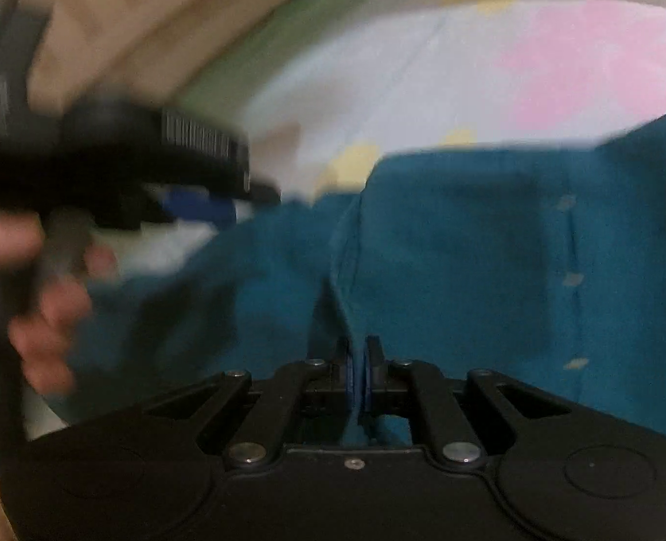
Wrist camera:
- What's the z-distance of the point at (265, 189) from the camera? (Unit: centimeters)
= 21.6
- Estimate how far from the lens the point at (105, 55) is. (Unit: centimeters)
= 51.3
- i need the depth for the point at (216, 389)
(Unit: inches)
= 3.2
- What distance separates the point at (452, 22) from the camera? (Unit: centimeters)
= 38.9
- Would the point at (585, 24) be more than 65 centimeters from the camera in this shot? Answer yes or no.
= no
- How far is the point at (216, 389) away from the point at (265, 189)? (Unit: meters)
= 0.156
